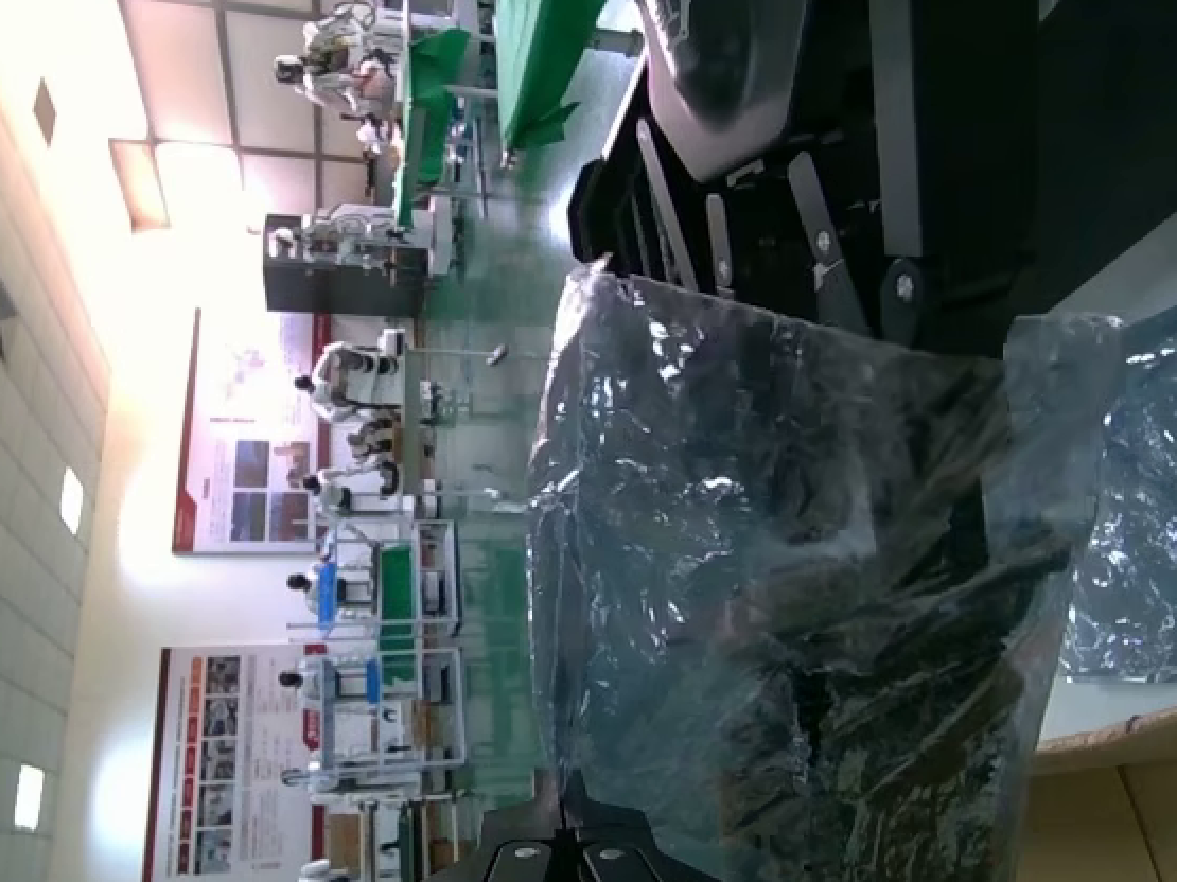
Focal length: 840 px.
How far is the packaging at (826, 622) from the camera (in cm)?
20.5
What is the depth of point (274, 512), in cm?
771.5
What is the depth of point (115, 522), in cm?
741.0
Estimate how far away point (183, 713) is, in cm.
690.6
